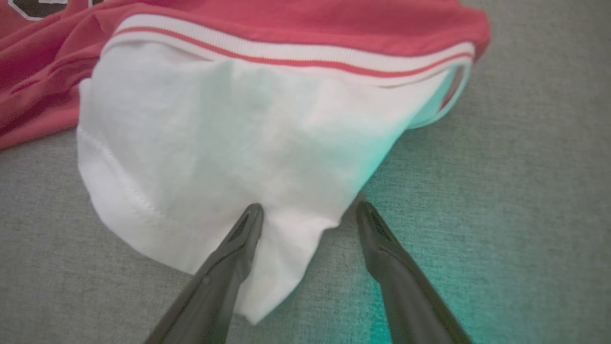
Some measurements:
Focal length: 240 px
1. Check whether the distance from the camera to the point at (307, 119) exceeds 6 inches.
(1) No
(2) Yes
(1)
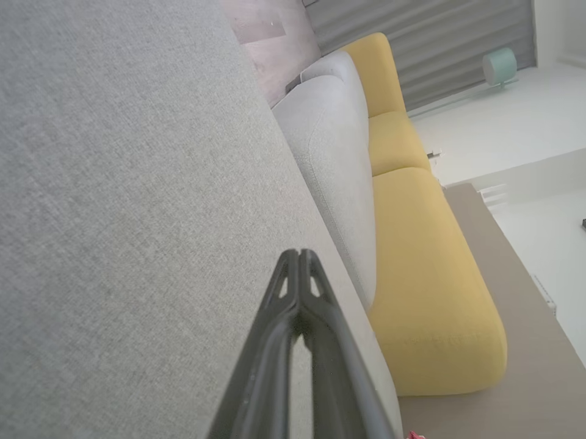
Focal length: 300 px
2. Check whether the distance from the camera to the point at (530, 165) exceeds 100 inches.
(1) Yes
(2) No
(2)
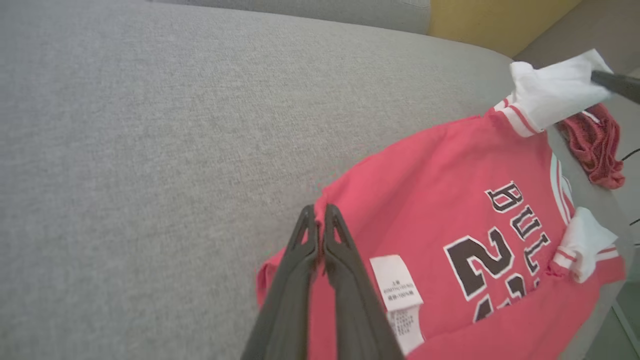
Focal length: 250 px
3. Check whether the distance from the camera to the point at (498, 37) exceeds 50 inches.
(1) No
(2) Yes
(1)
